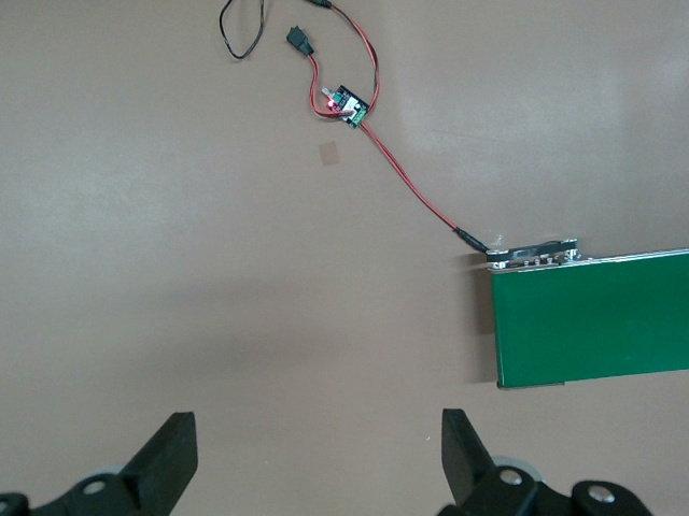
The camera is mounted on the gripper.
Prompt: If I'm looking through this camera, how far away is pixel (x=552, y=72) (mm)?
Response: 537

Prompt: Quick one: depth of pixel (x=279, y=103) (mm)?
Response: 559

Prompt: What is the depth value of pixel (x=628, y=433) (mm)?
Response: 601

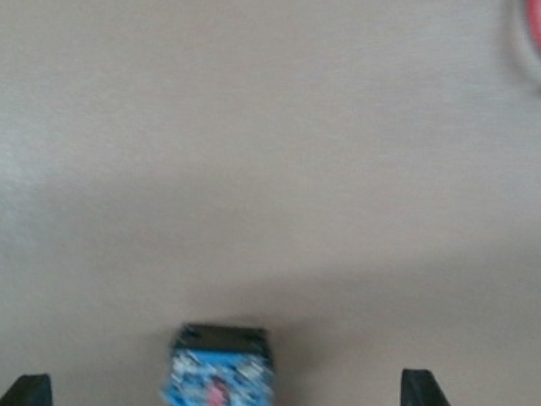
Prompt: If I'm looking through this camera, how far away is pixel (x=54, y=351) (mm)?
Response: 227

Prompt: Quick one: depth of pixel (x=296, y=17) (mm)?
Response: 210

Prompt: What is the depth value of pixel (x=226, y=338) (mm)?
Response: 215

